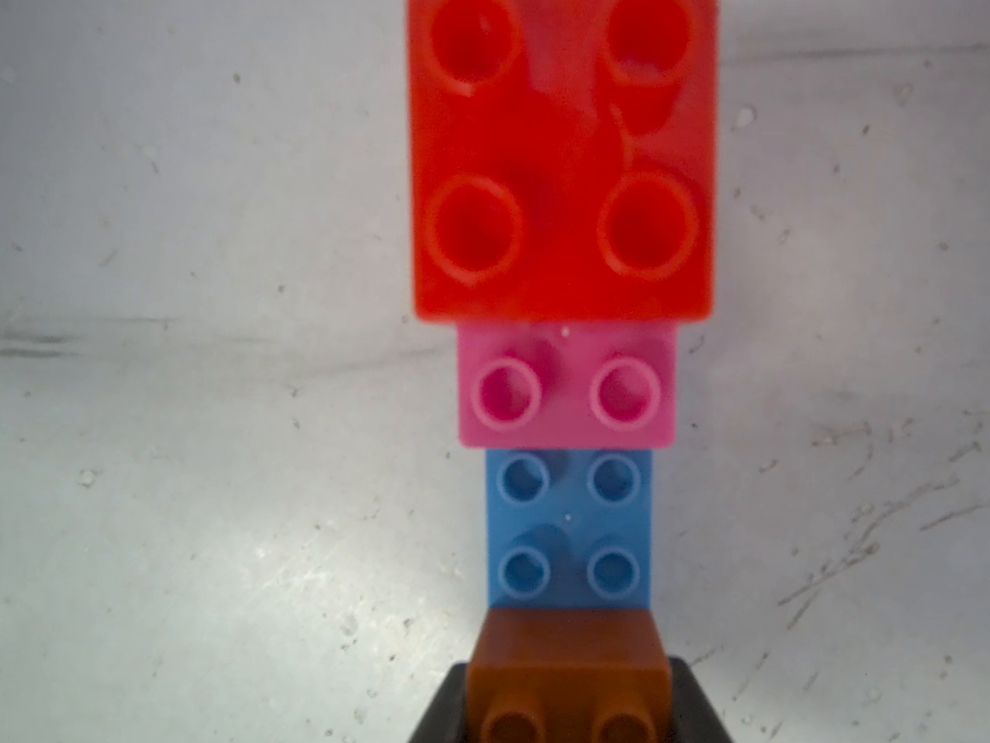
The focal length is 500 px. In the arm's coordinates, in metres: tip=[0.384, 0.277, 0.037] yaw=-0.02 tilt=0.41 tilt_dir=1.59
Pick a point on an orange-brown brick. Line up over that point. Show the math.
Orange-brown brick: at (567, 710)
Going straight down, the gripper lands at: (567, 690)
Gap right in the picture ≈ 0.000 m
Gap up in the picture ≈ 0.007 m (measured parallel to the ground, though from here the point appears below the landing spot)
Picture right, in the arm's axes = (cos(yaw), sin(yaw)) = (cos(-0.02), sin(-0.02)) = (1.000, -0.020)
Picture up, in the arm's axes = (-sin(yaw), cos(yaw)) = (0.020, 1.000)
Move = gap right * picture right + gap up * picture up = 0.000 * (1.000, -0.020) + 0.007 * (0.020, 1.000) = (0.000, 0.007) m
New position = tip + move = (0.384, 0.277) + (0.000, 0.007) = (0.384, 0.284) m
Length of the move = sqrt(0.000^2 + 0.007^2) = 0.007 m
Lined up before moving (within 0.02 m)? 0.007 < 0.02, so yes
